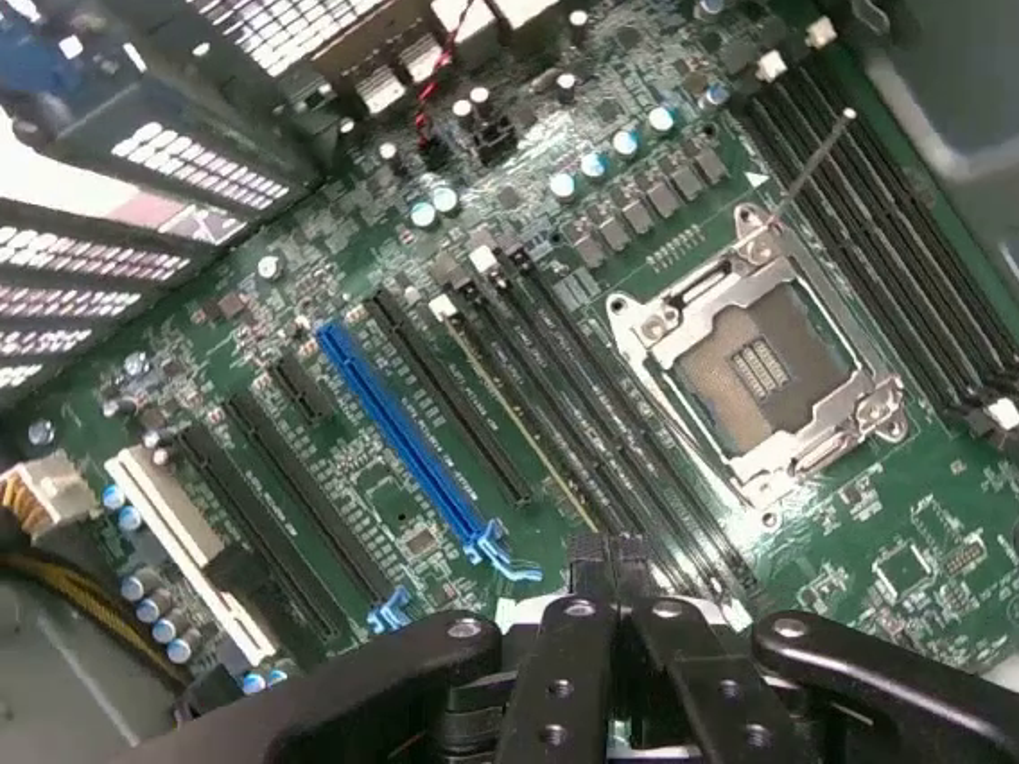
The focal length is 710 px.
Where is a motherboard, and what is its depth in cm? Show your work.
Pixel: (684, 307)
Edge pixels: (253, 666), (935, 189)
Apparent size = sqrt((935 - 253)^2 + (666 - 189)^2) = 832 px
Actual size ≈ 29.2 cm
Depth = focal length * actual size / apparent size = 710 * 29.2 / 832 = 24.9 cm
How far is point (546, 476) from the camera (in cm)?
25.2
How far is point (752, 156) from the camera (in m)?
0.251
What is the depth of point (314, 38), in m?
0.205
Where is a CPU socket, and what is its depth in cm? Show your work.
Pixel: (750, 352)
Edge pixels: (693, 272), (828, 464)
Apparent size = sqrt((828 - 693)^2 + (464 - 272)^2) = 235 px
Actual size ≈ 8.4 cm
Depth = focal length * actual size / apparent size = 710 * 8.4 / 235 = 25.4 cm
